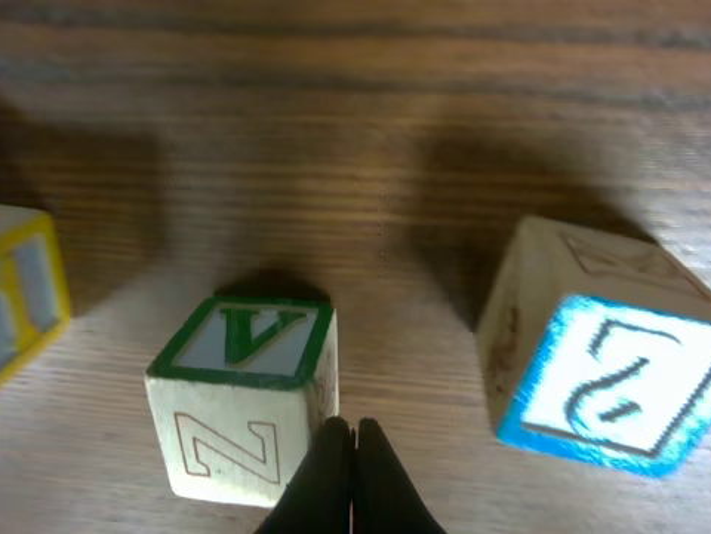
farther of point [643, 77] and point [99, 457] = point [99, 457]
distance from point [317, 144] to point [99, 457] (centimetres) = 11.3
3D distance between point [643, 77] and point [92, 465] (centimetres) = 16.6
